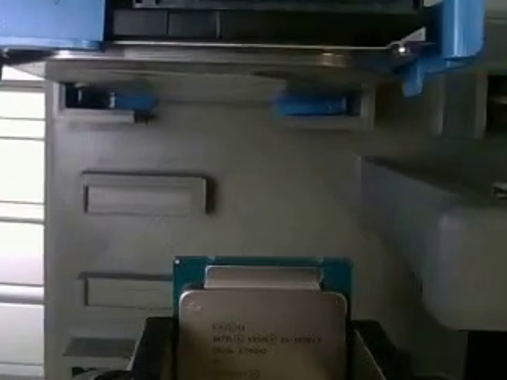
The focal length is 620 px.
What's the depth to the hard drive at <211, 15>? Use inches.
Close to 5.0 in.
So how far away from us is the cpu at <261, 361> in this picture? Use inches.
Roughly 5.5 in from the viewpoint.
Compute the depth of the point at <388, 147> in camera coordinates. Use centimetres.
Looks like 27.9 cm.
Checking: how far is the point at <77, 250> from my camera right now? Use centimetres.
Around 28.0 cm.
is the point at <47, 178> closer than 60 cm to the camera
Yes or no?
yes
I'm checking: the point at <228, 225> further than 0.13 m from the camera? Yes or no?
yes
